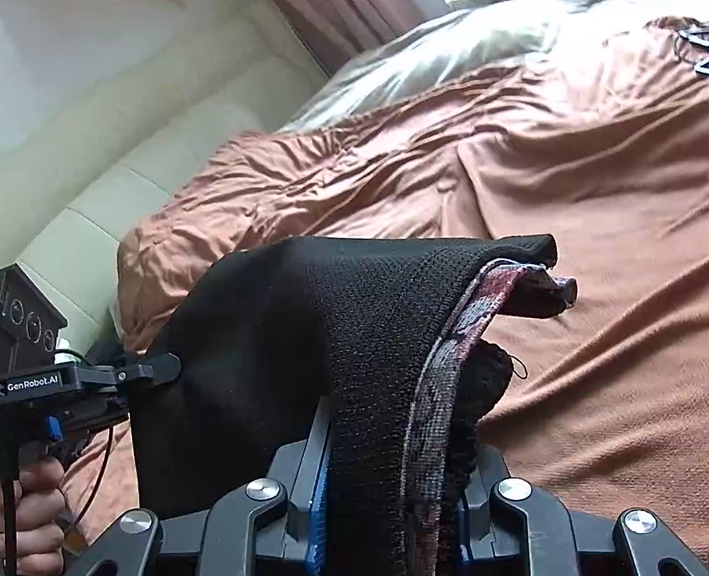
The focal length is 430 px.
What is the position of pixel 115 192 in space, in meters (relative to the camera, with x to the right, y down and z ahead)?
(-0.774, -0.313, 1.242)

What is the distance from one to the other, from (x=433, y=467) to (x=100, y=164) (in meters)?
1.494

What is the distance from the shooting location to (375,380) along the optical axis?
3.75 inches

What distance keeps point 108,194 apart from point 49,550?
129.9cm

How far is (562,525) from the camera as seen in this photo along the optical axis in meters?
0.061

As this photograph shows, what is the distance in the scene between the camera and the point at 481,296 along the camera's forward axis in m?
0.095

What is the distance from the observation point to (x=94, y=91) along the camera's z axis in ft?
3.939

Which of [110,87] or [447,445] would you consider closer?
[447,445]

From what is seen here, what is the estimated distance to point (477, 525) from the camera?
69 millimetres

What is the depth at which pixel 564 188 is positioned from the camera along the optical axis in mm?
365

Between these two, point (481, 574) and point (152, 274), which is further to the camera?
point (152, 274)

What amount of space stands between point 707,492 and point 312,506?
0.547 feet

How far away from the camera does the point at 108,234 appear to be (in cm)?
119.8

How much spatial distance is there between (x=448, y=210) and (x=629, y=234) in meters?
0.222

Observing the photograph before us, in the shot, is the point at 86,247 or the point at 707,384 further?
the point at 86,247

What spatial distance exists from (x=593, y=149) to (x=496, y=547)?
1.317 feet

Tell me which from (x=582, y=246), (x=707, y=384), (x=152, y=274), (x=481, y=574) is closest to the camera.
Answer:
(x=481, y=574)

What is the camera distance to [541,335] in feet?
0.834

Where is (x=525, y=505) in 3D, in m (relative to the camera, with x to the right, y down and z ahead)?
(0.031, 0.039, 0.068)

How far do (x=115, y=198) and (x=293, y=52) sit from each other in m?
1.005

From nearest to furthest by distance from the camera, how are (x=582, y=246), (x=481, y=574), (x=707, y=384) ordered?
(x=481, y=574) → (x=707, y=384) → (x=582, y=246)

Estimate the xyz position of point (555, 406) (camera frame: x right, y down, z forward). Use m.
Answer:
(0.106, 0.063, 0.209)

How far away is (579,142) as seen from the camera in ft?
1.214
